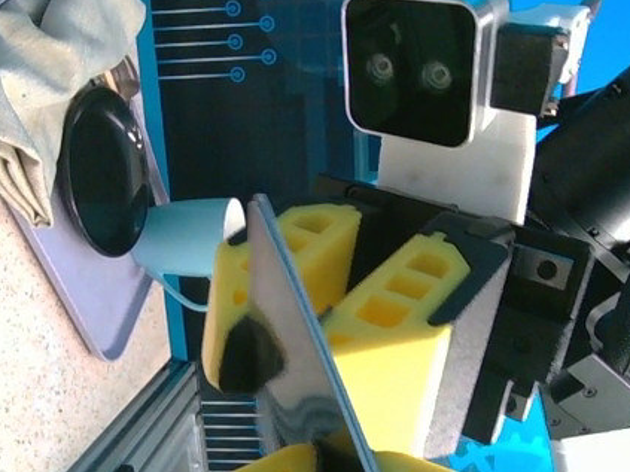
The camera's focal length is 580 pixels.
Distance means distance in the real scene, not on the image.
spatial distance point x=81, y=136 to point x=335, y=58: 32cm
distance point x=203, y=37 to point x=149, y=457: 48cm
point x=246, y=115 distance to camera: 71cm
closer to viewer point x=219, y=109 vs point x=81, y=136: point x=81, y=136
